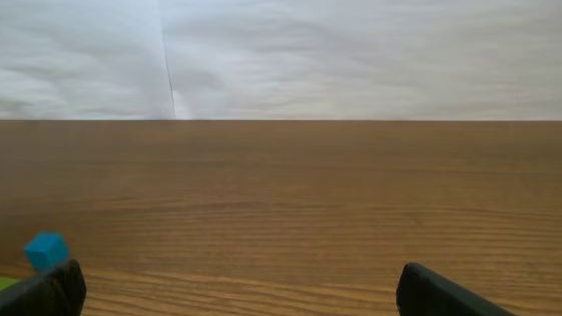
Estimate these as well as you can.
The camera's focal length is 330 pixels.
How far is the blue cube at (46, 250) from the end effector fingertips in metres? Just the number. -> 0.307
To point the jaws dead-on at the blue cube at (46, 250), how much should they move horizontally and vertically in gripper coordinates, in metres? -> 0.199 left; 0.147 down
